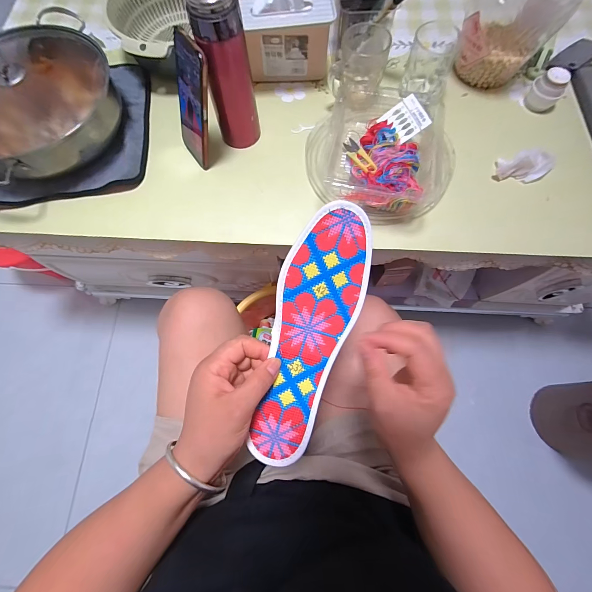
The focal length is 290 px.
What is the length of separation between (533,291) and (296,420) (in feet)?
2.28

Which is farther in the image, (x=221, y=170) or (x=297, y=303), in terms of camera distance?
(x=221, y=170)

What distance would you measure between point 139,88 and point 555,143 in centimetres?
73.7

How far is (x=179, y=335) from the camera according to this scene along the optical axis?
40.4 cm

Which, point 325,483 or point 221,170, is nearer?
point 325,483

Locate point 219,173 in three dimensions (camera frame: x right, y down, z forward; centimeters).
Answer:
(-12.9, -20.8, 49.1)

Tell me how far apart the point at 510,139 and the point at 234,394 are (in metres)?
0.59

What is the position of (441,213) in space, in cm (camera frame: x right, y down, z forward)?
(23.0, -13.2, 45.9)

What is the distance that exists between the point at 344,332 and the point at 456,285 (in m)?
0.60

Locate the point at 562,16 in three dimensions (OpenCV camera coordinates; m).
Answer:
(0.399, -0.418, 0.432)

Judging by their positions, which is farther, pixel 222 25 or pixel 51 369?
pixel 51 369

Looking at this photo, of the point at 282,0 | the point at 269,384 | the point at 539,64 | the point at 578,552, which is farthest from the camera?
the point at 578,552

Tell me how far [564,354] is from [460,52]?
925 mm

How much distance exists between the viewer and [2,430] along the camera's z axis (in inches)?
35.95

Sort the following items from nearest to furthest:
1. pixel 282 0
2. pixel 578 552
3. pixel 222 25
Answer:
pixel 222 25
pixel 282 0
pixel 578 552

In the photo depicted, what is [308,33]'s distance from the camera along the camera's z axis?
0.48m

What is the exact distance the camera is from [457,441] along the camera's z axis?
1.23m

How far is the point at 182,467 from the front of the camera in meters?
0.24

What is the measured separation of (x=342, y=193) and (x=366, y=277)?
0.727ft

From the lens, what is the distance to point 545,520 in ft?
3.34

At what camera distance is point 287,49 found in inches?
19.69

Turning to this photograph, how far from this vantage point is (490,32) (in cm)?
50.9

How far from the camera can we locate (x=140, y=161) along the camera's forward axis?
492 mm
